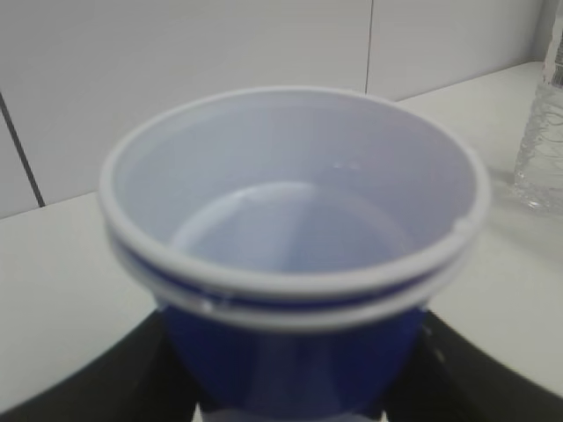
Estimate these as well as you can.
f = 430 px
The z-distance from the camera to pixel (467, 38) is 0.62m.
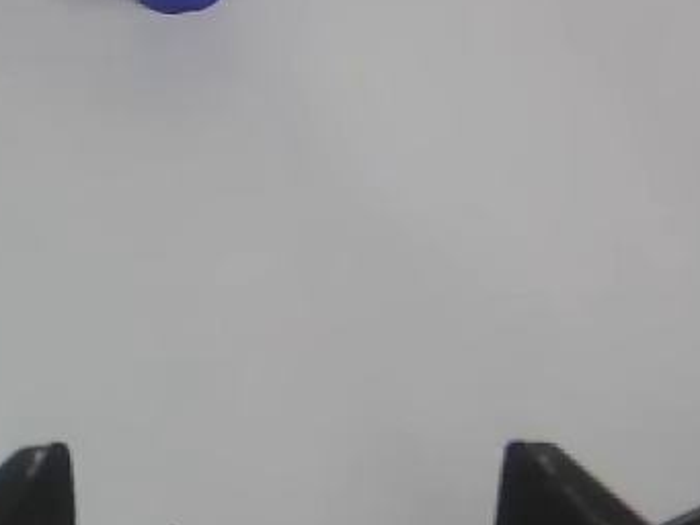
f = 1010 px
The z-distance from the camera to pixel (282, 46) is 0.50m.
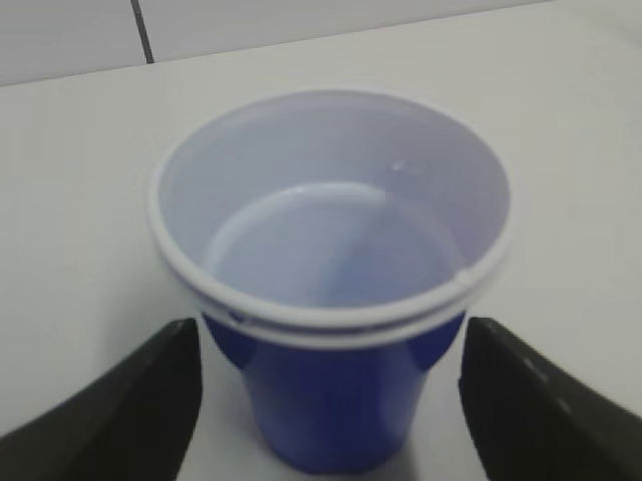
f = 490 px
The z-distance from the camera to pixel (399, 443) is 0.14m.
